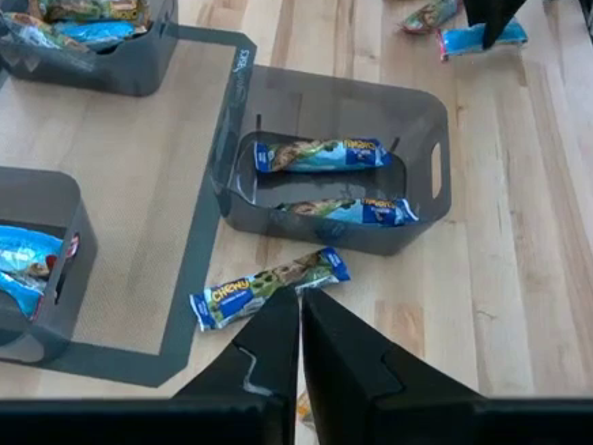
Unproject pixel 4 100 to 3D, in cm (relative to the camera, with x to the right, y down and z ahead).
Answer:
(-31.8, -13.4, 45.3)

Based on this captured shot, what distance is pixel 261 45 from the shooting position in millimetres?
534

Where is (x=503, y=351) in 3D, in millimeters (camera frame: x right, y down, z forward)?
(175, 110, 385)

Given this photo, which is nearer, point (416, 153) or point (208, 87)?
point (416, 153)

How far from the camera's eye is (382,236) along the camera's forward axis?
388 mm

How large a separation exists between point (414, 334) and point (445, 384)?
1.108 ft

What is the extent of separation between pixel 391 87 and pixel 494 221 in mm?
166

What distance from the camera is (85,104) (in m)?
0.462

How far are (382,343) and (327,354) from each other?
0.010m

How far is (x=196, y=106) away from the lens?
47.7 centimetres

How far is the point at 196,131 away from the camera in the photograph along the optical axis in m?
0.461

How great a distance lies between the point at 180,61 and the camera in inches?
19.94

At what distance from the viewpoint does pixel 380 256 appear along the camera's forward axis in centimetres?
41.5

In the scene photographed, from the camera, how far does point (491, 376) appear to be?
1.228 feet

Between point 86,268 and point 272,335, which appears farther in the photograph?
point 86,268

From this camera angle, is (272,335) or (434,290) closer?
(272,335)

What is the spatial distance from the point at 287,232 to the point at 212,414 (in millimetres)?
368

